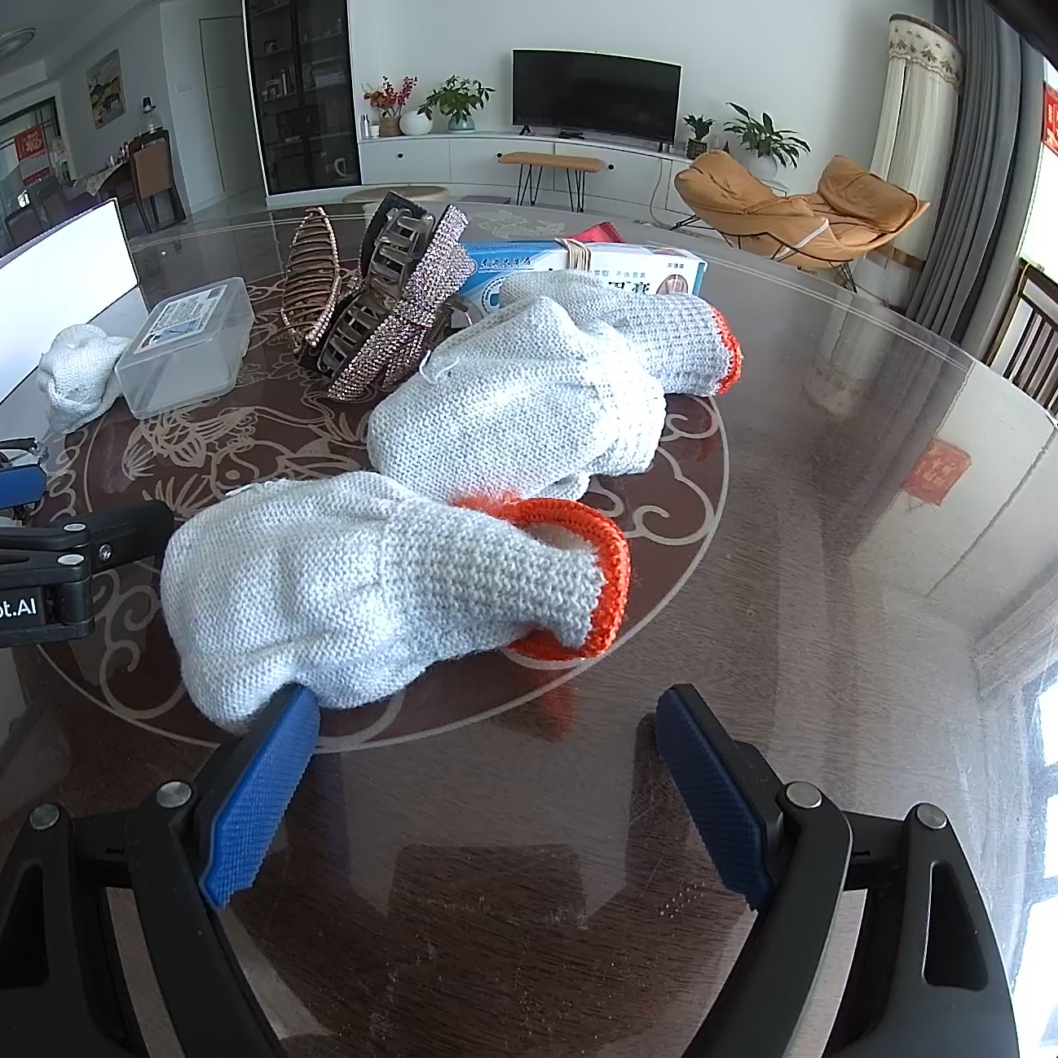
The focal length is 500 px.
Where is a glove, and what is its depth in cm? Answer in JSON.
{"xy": [339, 584], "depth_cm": 9.6}
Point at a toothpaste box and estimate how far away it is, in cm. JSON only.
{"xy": [642, 268], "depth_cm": 21.5}
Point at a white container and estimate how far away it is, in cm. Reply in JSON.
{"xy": [185, 357], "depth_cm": 18.4}
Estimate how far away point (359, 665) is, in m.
0.10
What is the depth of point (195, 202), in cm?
297.1
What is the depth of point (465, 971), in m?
0.08
